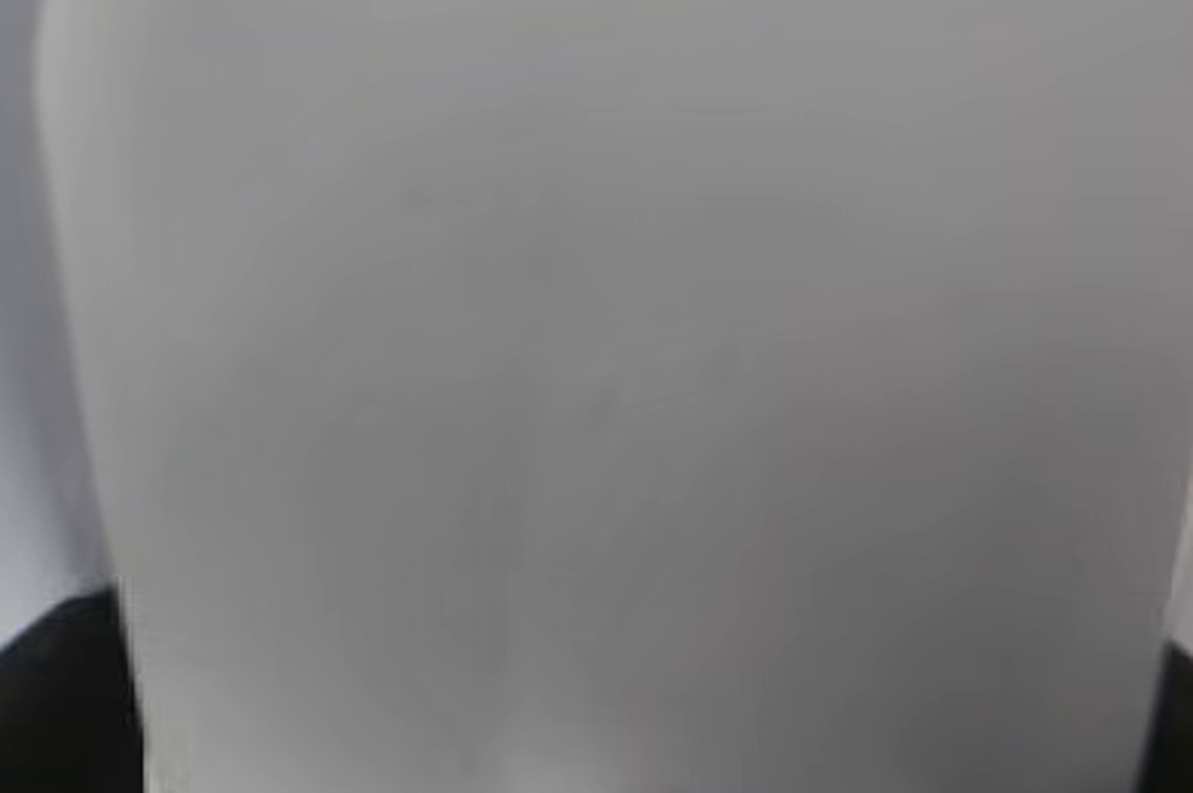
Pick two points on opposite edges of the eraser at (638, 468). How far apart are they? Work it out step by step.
Physical size ≈ 6.8 cm
Edges: (96, 468), (1188, 468)
Size in pixels = 1188 - 96 = 1092 px
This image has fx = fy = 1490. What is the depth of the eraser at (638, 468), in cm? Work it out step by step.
Distance = focal length · physical size / size in pixels = 1490 · 6.8 / 1092 = 9.3 cm
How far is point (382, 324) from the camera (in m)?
0.086
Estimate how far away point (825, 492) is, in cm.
8.9
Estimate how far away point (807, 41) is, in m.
0.080
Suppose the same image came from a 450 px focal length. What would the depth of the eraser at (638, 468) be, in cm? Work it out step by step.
Distance = focal length · physical size / size in pixels = 450 · 6.8 / 1092 = 2.8 cm
